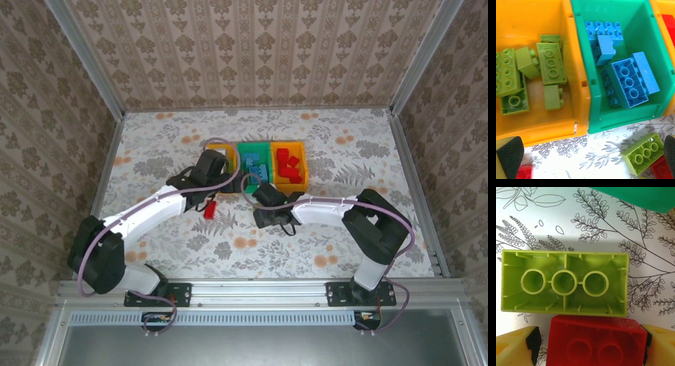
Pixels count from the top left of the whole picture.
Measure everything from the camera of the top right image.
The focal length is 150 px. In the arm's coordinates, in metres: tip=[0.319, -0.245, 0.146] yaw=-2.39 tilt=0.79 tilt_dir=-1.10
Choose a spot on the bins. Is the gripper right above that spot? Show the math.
Bins: pixel (630, 116)
Where the gripper would land: (572, 138)
Offset right in the picture ~ 0.080 m
Offset up in the picture ~ 0.027 m
Picture right, in the arm's axes = (cos(yaw), sin(yaw)) = (cos(-2.39), sin(-2.39)) = (-0.731, -0.683)
Picture up, in the arm's axes = (-sin(yaw), cos(yaw)) = (0.683, -0.731)
Move = offset right * picture right + offset up * picture up = 0.080 * (-0.731, -0.683) + 0.027 * (0.683, -0.731) = (-0.040, -0.074) m
Target = tip + move = (0.319, -0.245) + (-0.040, -0.074) = (0.279, -0.319) m
Length of the move = sqrt((-0.040)**2 + (-0.074)**2) = 0.084 m
Lined up (within 0.02 m)? 0.084 >= 0.02, so no
